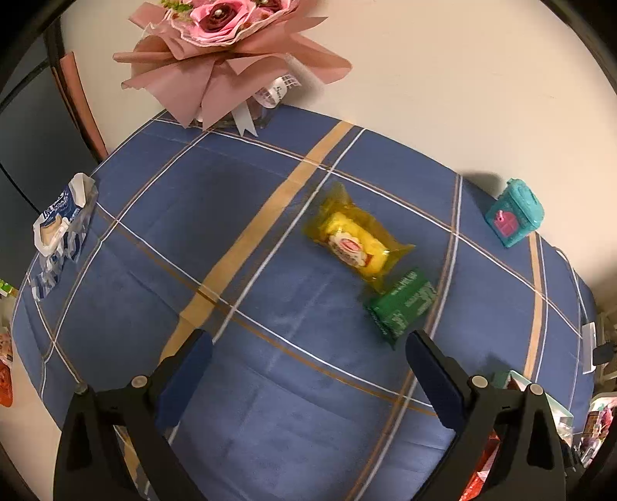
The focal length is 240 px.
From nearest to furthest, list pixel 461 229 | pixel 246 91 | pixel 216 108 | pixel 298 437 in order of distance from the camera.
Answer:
pixel 298 437, pixel 246 91, pixel 216 108, pixel 461 229

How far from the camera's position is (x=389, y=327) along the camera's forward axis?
0.206 m

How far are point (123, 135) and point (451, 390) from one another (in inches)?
24.72

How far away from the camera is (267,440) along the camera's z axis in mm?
173

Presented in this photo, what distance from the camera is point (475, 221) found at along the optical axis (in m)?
0.302

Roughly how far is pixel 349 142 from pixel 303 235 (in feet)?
0.667

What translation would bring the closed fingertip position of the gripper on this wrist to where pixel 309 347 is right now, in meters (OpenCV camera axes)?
(0.002, 0.044, 0.085)

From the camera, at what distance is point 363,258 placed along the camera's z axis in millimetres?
216

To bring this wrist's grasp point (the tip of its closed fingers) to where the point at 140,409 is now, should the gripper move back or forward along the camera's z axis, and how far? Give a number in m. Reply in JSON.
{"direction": "back", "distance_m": 0.082}

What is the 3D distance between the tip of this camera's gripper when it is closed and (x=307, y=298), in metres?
0.105

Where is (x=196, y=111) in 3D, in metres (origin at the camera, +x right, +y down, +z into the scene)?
(-0.151, -0.209, 0.246)

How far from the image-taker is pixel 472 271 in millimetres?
261

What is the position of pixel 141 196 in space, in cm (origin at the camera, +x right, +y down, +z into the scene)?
(-24.7, -10.2, 27.9)

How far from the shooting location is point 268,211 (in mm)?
277

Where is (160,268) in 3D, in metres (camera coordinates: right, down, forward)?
(-0.170, 0.004, 0.235)

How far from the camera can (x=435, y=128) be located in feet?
1.013

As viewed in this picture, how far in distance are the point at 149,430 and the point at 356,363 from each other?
0.651 ft

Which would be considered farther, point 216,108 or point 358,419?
point 216,108

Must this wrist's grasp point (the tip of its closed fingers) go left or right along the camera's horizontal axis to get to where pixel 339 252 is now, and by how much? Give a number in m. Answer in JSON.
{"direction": "right", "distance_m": 0.031}

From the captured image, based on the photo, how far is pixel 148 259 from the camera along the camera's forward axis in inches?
9.39

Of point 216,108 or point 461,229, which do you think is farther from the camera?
point 461,229

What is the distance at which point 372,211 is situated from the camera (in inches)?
11.29

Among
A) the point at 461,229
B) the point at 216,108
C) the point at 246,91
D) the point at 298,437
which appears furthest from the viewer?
the point at 461,229

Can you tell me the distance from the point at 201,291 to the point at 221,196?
129mm

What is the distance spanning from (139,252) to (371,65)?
0.439 m

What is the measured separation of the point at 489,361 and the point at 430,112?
0.380 m
